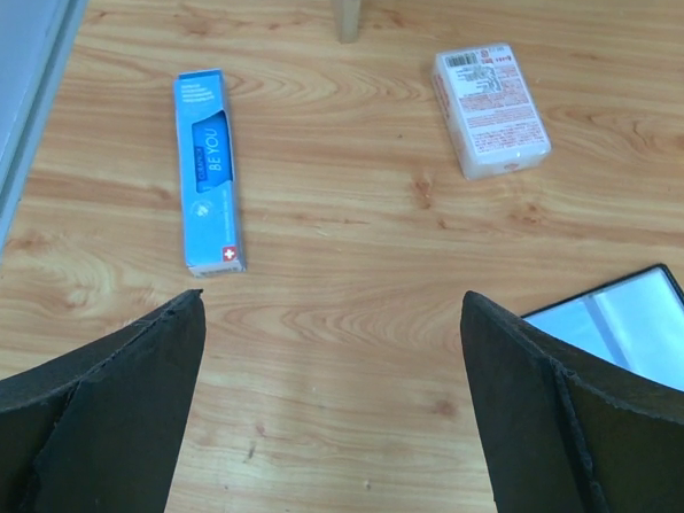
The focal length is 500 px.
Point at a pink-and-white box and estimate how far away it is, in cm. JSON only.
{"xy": [490, 109], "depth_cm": 40.3}
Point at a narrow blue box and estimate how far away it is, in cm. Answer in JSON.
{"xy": [209, 175], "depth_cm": 37.6}
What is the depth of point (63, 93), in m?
0.427
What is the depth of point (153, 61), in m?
0.441
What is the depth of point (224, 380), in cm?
35.4
